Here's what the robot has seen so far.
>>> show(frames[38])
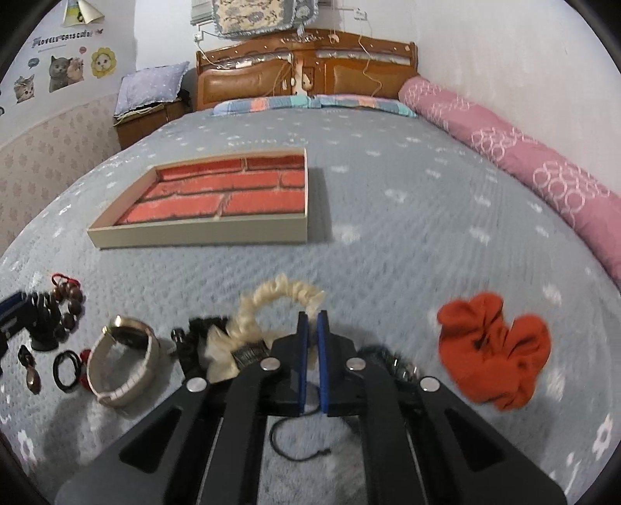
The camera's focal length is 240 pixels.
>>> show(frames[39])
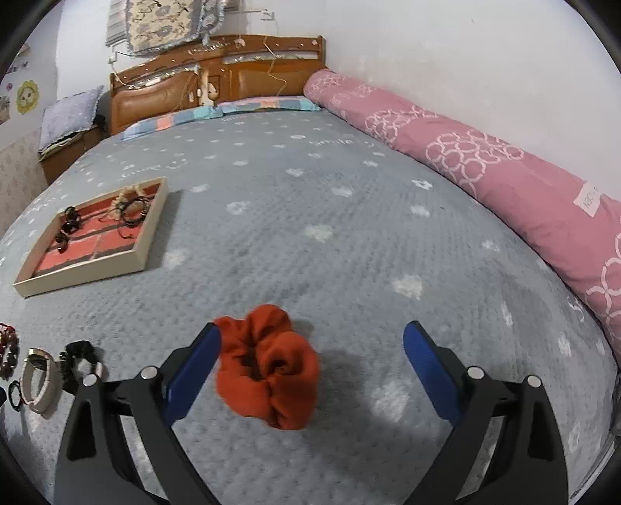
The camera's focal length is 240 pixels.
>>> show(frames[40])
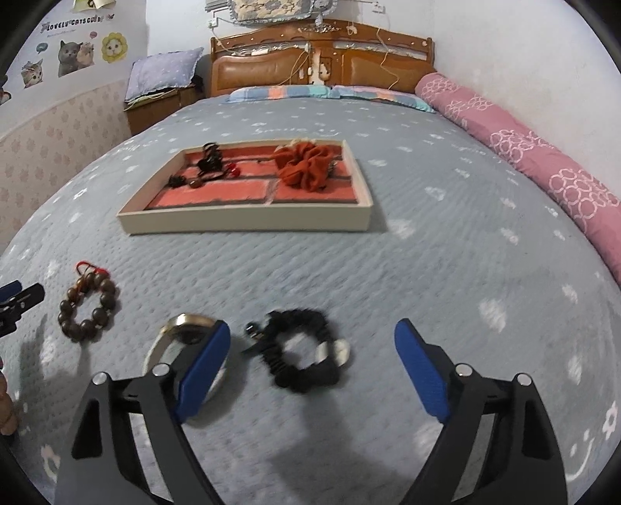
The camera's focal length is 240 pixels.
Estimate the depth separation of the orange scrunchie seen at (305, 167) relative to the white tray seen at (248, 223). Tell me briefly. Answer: Around 5.4 cm, I think.
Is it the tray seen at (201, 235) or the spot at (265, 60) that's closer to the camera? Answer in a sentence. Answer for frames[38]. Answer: The tray seen at (201, 235) is closest.
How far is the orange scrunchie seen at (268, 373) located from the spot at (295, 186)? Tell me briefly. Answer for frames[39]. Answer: Roughly 34.9 cm in a straight line.
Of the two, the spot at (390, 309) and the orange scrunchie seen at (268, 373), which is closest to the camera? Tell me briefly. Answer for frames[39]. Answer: Going with the orange scrunchie seen at (268, 373).
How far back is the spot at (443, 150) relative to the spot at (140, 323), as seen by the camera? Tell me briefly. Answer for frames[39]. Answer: 29.3 cm behind.
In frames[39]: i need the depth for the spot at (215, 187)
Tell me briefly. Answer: 43.1 cm or so.
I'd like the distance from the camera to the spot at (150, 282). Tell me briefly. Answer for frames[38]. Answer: 21.3 cm from the camera.
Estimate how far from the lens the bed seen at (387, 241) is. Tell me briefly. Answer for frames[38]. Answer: Around 26.2 cm.
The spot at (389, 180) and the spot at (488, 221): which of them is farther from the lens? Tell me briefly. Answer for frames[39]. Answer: Looks like the spot at (389, 180).
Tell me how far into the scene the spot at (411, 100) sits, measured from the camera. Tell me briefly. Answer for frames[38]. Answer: Approximately 122.3 cm.
